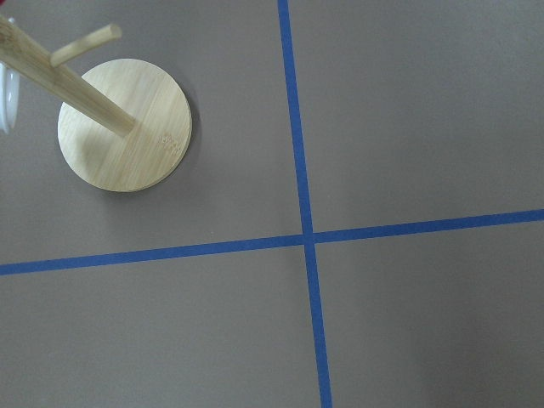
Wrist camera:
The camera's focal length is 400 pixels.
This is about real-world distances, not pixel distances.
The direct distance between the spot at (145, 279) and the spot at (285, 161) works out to 6.8 inches.
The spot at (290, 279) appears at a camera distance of 14.5 inches.
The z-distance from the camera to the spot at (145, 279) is 14.7 inches.
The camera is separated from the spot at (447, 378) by 13.9 inches.
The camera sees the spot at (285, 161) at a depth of 14.8 inches.
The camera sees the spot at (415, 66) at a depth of 14.8 inches.
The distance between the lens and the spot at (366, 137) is 14.7 inches.
